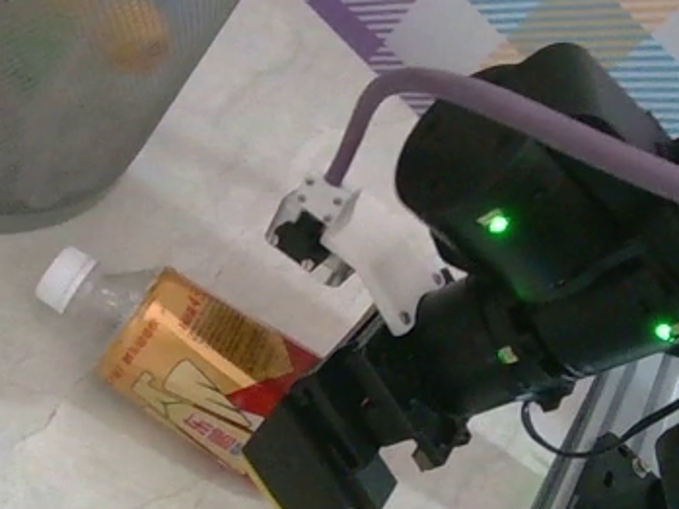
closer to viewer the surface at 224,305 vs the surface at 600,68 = surface at 600,68
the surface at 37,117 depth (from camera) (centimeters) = 33
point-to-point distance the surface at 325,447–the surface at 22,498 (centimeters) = 14
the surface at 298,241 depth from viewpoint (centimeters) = 33
